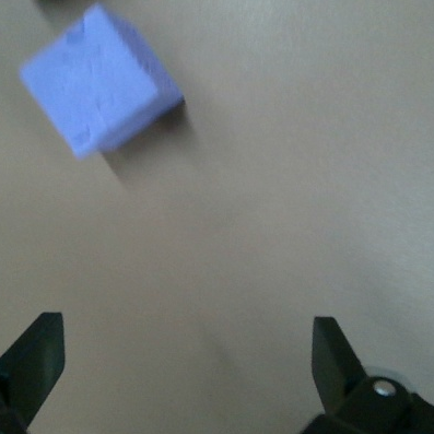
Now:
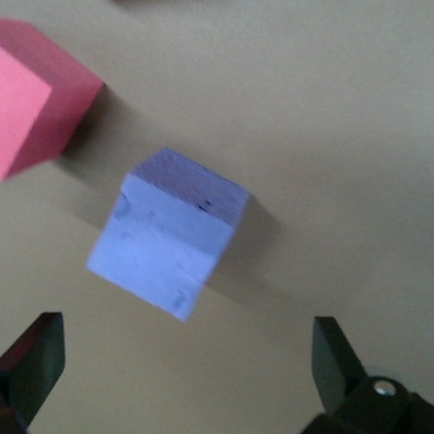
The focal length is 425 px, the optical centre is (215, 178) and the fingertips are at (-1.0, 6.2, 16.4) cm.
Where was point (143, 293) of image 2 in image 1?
[55, 116]
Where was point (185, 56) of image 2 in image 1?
out of view
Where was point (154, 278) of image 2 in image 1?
[72, 106]
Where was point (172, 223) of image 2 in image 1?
[111, 67]
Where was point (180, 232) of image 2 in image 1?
[114, 77]
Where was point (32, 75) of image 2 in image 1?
out of view
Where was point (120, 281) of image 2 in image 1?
[41, 98]
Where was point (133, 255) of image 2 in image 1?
[65, 80]
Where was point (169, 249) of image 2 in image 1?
[97, 87]
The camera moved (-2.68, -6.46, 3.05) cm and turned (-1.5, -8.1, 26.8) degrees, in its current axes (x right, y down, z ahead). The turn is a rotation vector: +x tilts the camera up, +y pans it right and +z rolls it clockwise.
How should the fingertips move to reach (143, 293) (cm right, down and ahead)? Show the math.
In image 1: (55, 116)
Lens distortion: small
With the camera's turn undone = (55, 116) rotated by (1.5, 8.1, -26.8) degrees = (106, 170)
Shift in y = 170 - 293 = -123 px
Pixels from centre = 170 - 178 = -8 px
Depth = (focal length * move down - pixels from centre * move ahead) / shift = (425 * (-6.46) - (-8) * 3.05) / (-123) = (-2745.5 - (-24.4)) / (-123) = -2721.1 / (-123) = 22.1 cm
Right of the camera = (x - centre x) * depth / focal length = (143 - 215) * 22.1 / 425 = -3.7 cm
Down from the camera = (y - centre y) * depth / focal length = (293 - 178) * 22.1 / 425 = 6.0 cm
Offset = (right, down, depth) - fingertips = (-3.7, 6.0, 22.1) - (-1.0, 6.2, 16.4) = (-2.7, -0.2, 5.7) cm
Would closing now pinch that exact spot? no
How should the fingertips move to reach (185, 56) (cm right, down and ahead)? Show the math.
In image 1: out of view, so can't triangulate
Depth ≈ 24.3 cm
Right of the camera = (x - centre x) * depth / focal length = (185 - 215) * 24.3 / 425 = -1.7 cm
Down from the camera = (y - centre y) * depth / focal length = (56 - 178) * 24.3 / 425 = -7.0 cm
Offset = (right, down, depth) - fingertips = (-1.7, -7.0, 24.3) - (-1.0, 6.2, 16.4) = (-0.7, -13.2, 7.9) cm
Would closing now pinch that exact spot? no
